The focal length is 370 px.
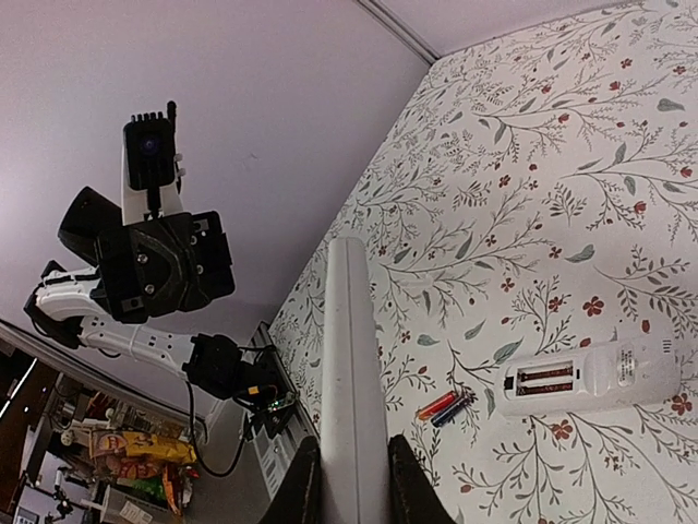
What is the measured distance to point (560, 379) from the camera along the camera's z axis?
222 millimetres

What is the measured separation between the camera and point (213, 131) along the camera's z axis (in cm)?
66.3

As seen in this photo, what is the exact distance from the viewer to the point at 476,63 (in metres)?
0.584

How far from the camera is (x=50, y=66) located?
1.614ft

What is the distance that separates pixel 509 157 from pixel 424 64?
20.84 inches

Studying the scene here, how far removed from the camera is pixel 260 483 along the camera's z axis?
1.563 feet

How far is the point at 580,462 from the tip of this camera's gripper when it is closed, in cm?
20.0

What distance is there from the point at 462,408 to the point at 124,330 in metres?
0.480

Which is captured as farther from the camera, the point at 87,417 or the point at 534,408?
the point at 87,417

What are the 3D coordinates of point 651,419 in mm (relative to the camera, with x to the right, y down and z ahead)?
(190, 101, 166)

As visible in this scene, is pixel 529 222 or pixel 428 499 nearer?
pixel 428 499

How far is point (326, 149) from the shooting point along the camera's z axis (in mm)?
758

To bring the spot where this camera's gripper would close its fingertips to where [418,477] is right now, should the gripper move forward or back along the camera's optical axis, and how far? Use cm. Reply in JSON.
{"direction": "back", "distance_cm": 2.3}

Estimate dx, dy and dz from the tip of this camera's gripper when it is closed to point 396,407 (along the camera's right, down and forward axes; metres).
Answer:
(0.045, 0.099, 0.267)

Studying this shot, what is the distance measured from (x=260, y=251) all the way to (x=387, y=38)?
0.562 metres

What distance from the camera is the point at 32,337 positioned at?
586mm

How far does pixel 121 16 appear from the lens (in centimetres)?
52.7

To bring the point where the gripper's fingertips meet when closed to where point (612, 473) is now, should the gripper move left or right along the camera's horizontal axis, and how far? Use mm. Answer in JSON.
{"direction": "right", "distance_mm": 165}

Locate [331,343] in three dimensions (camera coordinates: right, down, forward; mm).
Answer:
(-6, 25, 109)

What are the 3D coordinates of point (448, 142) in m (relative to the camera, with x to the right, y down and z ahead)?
(0.149, -0.178, 0.533)

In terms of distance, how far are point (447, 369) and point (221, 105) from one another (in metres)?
0.621

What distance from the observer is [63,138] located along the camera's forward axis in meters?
0.542

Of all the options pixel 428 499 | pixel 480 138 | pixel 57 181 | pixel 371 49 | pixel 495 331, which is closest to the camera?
pixel 428 499

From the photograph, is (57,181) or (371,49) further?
(371,49)

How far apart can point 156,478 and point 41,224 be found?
631 mm

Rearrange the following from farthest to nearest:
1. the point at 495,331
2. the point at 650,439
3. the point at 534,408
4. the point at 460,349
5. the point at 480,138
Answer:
the point at 480,138 > the point at 460,349 > the point at 495,331 > the point at 534,408 > the point at 650,439

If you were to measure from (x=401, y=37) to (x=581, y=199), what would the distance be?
0.660 metres
